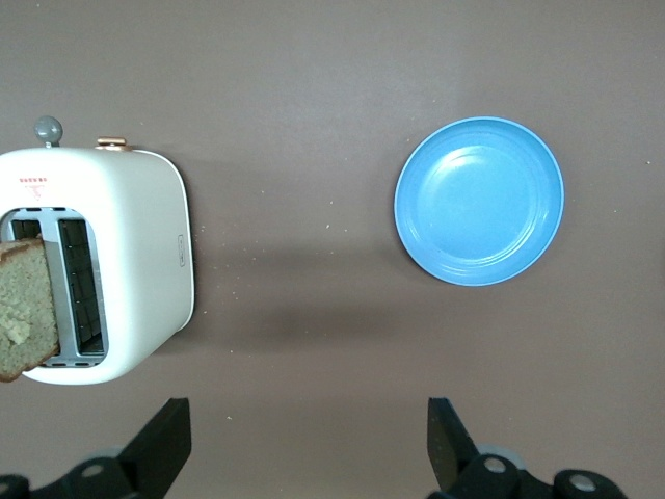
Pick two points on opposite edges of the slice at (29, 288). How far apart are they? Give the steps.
Physical size ≈ 11.2 cm
Opposite edges: (29, 238), (29, 369)
Apparent size = 369 - 238 = 131 px
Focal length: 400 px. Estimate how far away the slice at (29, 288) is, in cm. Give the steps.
Depth = focal length · physical size / apparent size = 400 · 11.2 / 131 = 34.2 cm
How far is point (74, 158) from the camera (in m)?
0.34
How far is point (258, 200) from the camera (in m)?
0.50
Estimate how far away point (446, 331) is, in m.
0.53
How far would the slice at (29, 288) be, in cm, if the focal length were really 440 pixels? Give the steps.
Depth = focal length · physical size / apparent size = 440 · 11.2 / 131 = 37.6 cm
